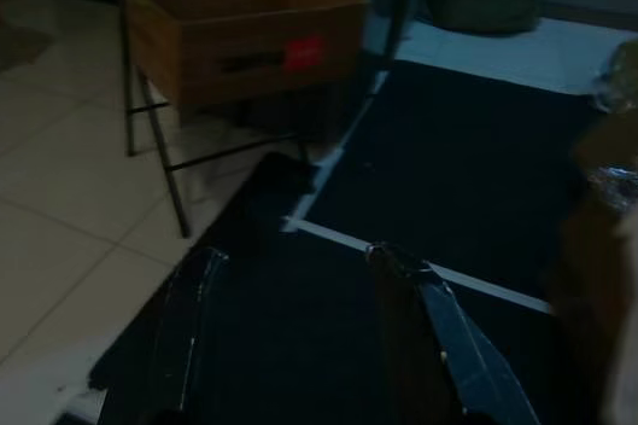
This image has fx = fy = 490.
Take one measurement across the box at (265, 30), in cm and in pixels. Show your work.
Physical span ≈ 48.6 cm
Edge pixels: (131, 44), (363, 20)
Span in the image = √((363 − 131)² + (44 − 20)²) = 233 px
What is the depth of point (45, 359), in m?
0.964
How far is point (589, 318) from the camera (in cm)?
94.5
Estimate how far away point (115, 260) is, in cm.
117.2
